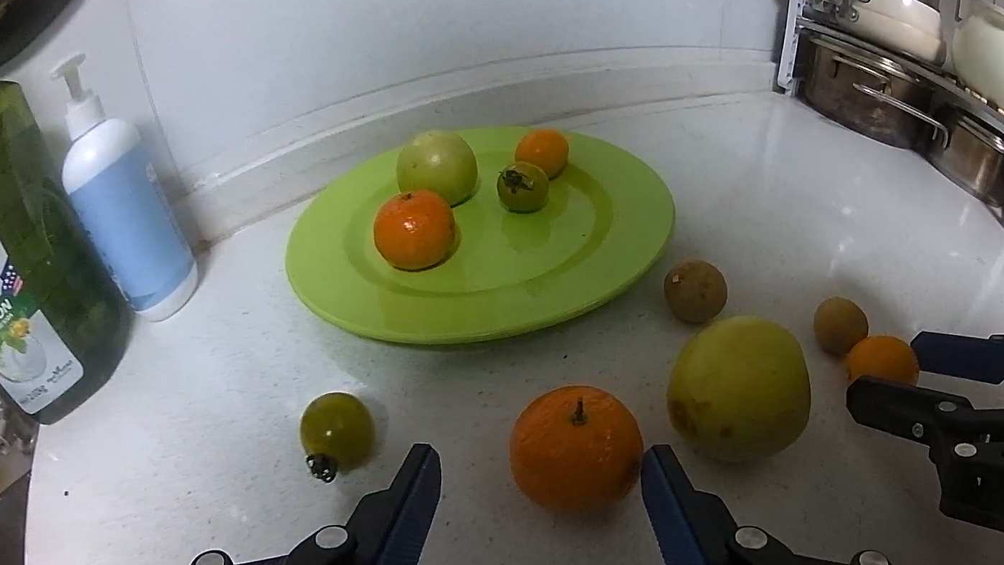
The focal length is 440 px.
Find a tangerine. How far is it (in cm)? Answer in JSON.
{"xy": [575, 444], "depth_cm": 11.8}
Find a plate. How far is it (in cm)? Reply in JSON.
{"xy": [519, 272], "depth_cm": 21.4}
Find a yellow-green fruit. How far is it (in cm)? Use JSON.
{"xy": [738, 399], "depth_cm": 11.9}
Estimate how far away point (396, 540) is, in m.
0.08
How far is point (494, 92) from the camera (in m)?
0.33
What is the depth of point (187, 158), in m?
0.23
